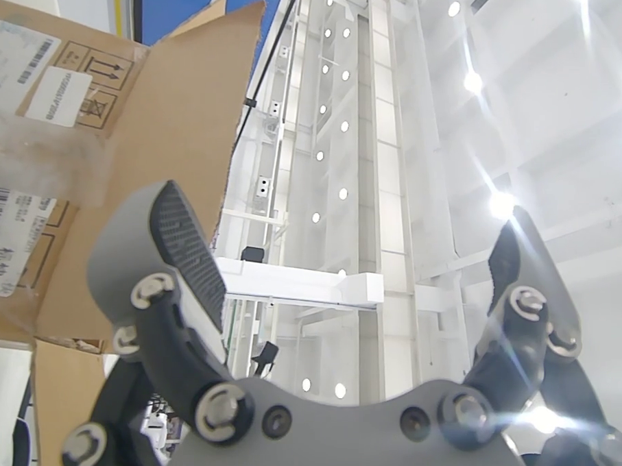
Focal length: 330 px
How wide does the white label located at (57, 100) measure? Tell me briefly.
3.1 cm

Along the viewing direction, how far away is the white label located at (57, 100)? Tell me briefly.
The depth is 21.7 cm.

